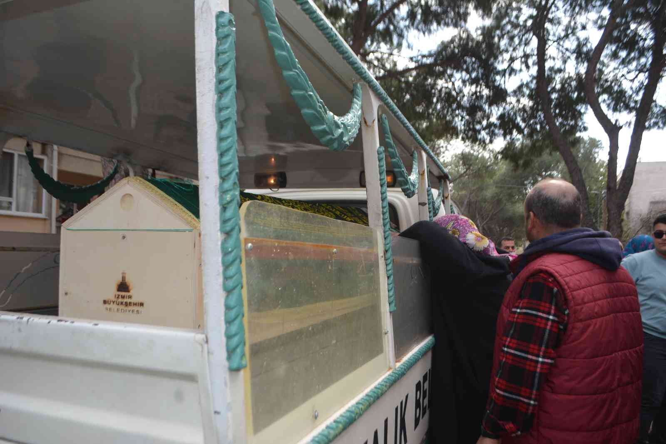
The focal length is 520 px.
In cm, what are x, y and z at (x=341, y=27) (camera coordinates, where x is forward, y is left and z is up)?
(844, -13, 316)

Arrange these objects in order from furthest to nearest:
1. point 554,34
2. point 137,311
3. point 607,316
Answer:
point 554,34 > point 607,316 > point 137,311

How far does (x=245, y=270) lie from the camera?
1.12 m

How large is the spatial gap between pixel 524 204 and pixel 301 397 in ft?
4.31

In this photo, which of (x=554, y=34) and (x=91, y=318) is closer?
(x=91, y=318)

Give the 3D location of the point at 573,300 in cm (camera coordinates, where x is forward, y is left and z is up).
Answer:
(179, -83, -27)

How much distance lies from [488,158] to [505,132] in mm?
14897

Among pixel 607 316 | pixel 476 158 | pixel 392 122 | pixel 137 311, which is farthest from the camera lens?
pixel 476 158

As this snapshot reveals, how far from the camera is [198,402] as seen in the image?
1.10m

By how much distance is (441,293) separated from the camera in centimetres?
289

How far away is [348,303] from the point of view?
5.51 feet

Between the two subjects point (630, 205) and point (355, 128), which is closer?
point (355, 128)

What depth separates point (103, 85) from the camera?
2.19 m

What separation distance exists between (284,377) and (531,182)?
32535 mm

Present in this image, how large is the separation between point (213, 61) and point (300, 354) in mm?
743

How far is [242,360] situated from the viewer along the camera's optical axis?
3.46 ft

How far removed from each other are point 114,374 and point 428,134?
349 inches

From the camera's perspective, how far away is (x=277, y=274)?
125 cm

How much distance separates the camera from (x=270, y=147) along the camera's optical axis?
10.3 ft

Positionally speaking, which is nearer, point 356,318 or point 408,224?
point 356,318

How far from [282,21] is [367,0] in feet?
24.6

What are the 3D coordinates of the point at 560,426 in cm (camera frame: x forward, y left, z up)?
(178, -78, -70)

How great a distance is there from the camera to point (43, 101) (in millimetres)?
2447
